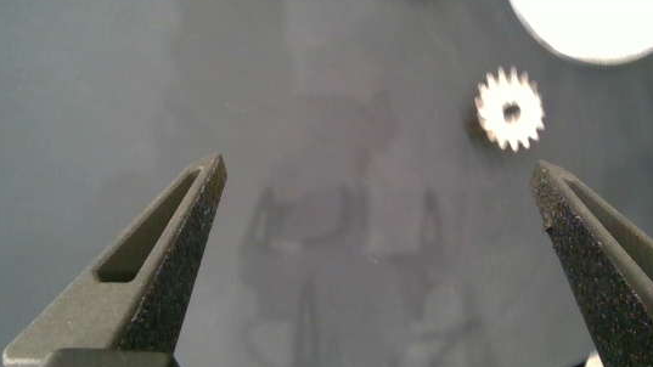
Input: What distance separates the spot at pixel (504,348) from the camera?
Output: 26.8 centimetres
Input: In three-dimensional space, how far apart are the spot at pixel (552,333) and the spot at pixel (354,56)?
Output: 23.7 centimetres
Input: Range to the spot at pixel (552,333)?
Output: 26.9 centimetres
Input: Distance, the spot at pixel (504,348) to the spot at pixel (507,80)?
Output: 18.6 centimetres
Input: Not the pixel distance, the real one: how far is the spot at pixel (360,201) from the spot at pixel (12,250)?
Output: 22.1 centimetres
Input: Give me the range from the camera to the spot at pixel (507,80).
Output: 26.5 centimetres
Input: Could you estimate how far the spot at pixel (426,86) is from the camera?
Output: 26.5 centimetres
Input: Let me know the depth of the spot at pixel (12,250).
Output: 25.4 centimetres
